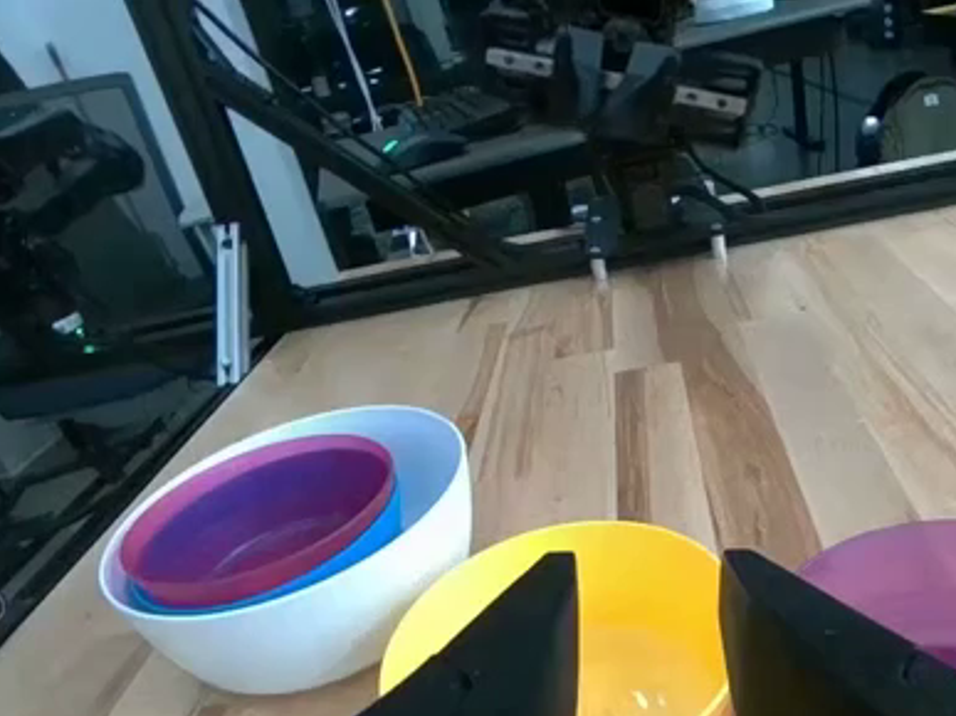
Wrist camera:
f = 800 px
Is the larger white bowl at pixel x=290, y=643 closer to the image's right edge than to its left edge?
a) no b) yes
a
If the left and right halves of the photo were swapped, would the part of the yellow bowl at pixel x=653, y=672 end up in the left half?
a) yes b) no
a
